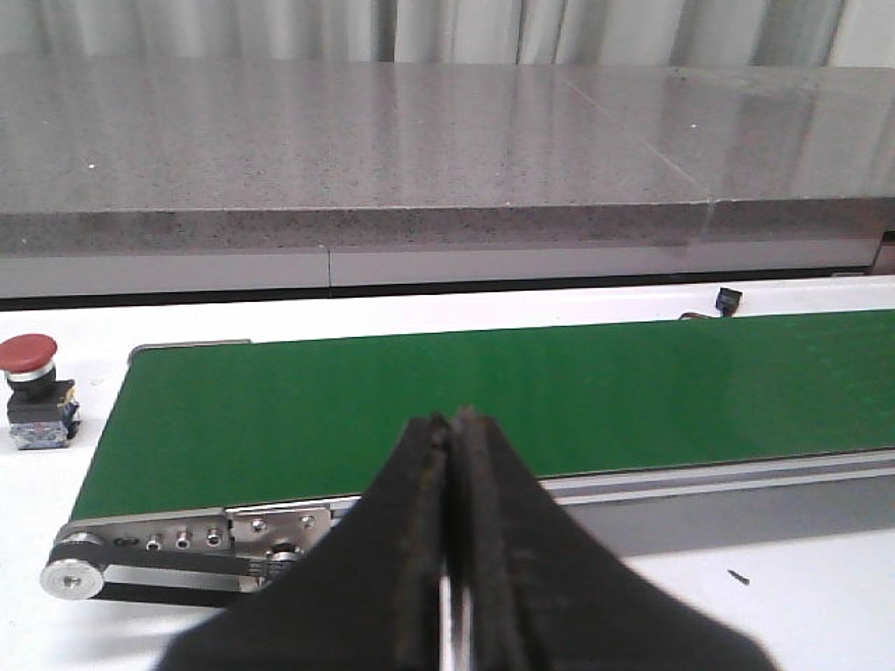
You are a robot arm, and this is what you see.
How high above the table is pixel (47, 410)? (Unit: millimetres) 33 millimetres
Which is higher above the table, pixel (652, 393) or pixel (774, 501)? Pixel (652, 393)
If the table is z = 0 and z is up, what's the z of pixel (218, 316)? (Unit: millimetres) 0 millimetres
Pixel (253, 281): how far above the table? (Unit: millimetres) 17 millimetres
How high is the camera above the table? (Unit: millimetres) 339 millimetres
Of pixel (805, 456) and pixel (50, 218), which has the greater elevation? Pixel (50, 218)
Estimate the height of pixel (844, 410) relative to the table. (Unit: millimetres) 71 millimetres
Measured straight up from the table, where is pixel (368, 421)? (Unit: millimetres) 67 millimetres
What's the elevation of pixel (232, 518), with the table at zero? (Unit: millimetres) 64 millimetres
